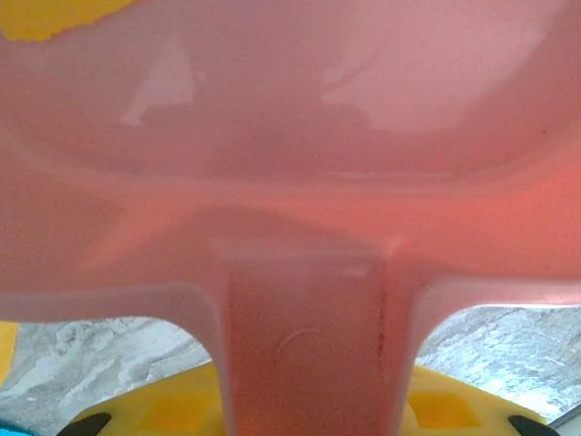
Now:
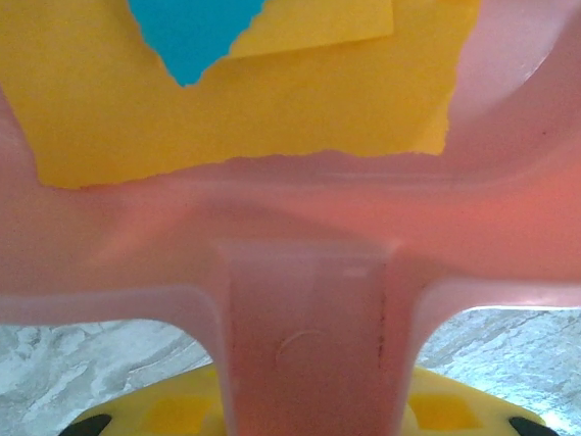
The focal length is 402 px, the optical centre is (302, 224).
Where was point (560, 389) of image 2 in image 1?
[535, 374]
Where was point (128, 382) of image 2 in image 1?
[150, 373]
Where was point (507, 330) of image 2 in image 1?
[486, 324]
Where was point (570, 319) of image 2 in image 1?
[542, 313]
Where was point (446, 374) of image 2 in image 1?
[432, 363]
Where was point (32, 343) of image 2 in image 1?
[68, 341]
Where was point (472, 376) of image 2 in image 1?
[455, 363]
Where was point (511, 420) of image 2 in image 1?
on the gripper
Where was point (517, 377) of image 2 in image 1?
[496, 364]
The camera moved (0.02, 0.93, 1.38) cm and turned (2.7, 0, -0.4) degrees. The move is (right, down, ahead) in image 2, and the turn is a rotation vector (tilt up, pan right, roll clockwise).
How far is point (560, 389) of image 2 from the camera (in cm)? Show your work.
In image 1: (535, 374)
Lens distortion: small
Without the rotation = (535, 374) rotated by (-2.7, 0, 0.4) degrees = (538, 398)
Parallax in x = 538 - 560 = -22 px
Pixels from centre = 538 - 302 = 236 px
Depth = (focal length * move right - pixels from centre * move ahead) / parallax = (402 * 0.02 - 236 * 1.38) / (-22) = (8.04 - 325.68) / (-22) = -317.64 / (-22) = 14.4 cm
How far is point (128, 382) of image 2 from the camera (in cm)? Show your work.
In image 1: (150, 373)
Lens distortion: small
Without the rotation = (150, 373) rotated by (-2.7, 0, 0.4) degrees = (146, 394)
Parallax in x = 146 - 128 = 18 px
Pixels from centre = 146 - 302 = -156 px
Depth = (focal length * move right - pixels from centre * move ahead) / parallax = (402 * 0.02 - (-156) * 1.38) / 18 = (8.04 - (-215.28)) / 18 = 223.32 / 18 = 12.4 cm
